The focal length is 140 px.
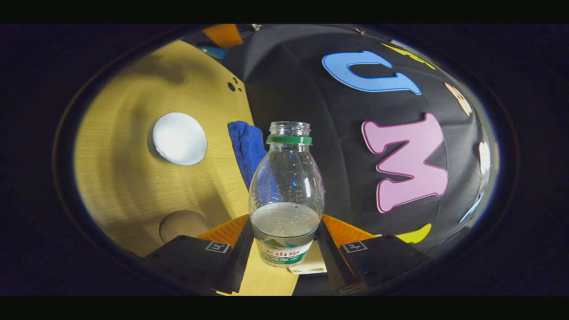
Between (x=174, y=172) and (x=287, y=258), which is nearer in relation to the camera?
(x=287, y=258)

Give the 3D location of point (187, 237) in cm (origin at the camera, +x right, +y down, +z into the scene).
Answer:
(-7.5, 5.8, 6.6)

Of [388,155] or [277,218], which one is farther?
[388,155]

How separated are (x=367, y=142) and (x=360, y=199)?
0.705 feet

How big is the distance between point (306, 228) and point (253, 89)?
1.905 ft

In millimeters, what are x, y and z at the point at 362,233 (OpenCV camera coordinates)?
(66, 61, 87)

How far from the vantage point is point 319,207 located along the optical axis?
0.107 metres

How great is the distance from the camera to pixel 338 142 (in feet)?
1.296

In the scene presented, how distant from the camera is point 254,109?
1.660ft

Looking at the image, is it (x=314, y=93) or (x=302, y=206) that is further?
(x=314, y=93)

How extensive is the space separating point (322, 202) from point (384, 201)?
40.7 cm

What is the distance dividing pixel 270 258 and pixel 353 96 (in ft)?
1.660

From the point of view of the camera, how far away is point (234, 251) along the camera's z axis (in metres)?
0.070

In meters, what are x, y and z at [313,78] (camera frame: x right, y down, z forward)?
(0.105, -0.382, 0.362)

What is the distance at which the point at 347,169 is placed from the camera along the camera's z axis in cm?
39.8

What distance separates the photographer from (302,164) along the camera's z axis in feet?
0.331

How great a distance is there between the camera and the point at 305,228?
0.102m

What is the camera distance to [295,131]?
9.8cm

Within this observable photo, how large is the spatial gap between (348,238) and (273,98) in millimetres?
547

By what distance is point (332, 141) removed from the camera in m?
0.402

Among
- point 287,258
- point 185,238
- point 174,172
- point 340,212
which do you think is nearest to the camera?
point 185,238

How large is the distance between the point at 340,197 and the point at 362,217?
0.430 ft

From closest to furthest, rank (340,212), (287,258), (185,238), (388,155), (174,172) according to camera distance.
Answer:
(185,238)
(287,258)
(174,172)
(388,155)
(340,212)
